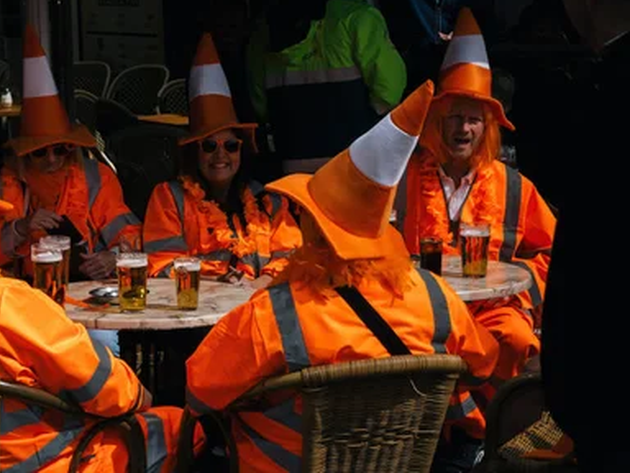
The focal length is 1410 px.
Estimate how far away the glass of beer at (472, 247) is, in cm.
438.3
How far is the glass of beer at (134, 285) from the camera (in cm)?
409.8
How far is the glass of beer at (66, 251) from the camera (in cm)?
428.5
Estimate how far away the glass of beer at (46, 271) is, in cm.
417.2
